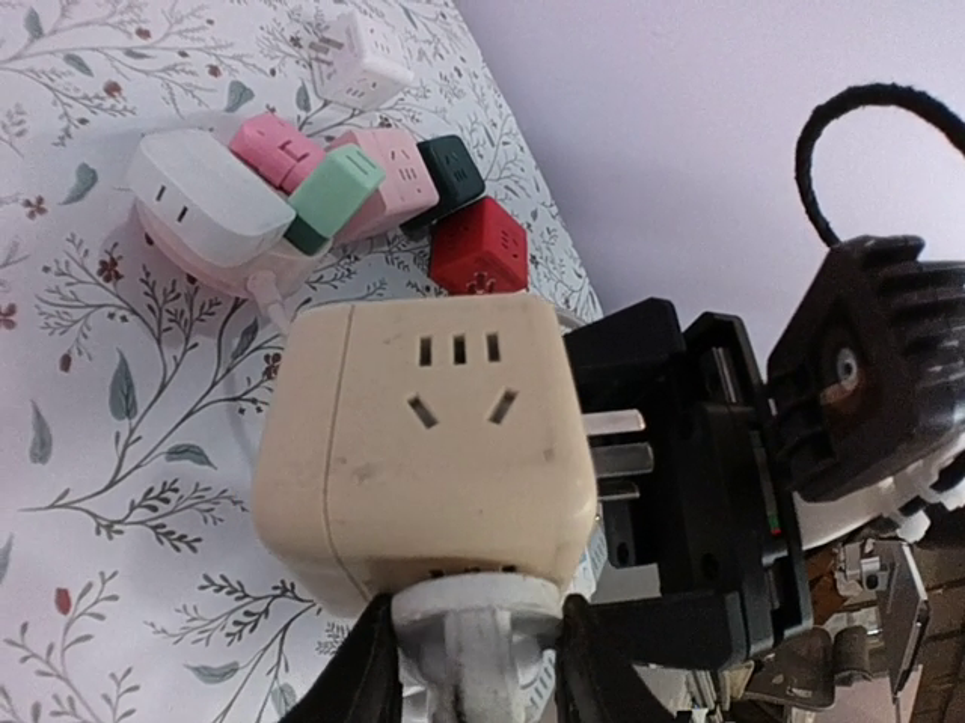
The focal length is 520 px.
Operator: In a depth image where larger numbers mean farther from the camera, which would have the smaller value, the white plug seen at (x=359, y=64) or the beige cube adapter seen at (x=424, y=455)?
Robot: the beige cube adapter
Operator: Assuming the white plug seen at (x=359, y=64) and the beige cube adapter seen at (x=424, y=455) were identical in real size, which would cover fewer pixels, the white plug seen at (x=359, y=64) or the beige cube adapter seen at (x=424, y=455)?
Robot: the white plug
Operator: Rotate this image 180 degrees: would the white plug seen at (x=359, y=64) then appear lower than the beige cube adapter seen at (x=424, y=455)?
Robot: yes
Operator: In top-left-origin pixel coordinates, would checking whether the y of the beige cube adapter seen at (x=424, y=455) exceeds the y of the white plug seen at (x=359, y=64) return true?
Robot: yes
